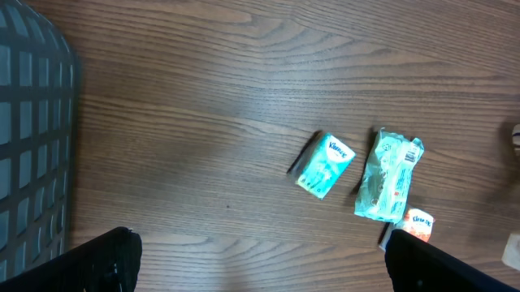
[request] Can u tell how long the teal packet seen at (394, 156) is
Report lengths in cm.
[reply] That's around 11.6cm.
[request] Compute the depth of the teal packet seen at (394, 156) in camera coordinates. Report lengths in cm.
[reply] 34.3cm or so.
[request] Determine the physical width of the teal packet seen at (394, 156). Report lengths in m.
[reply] 0.061m or so.
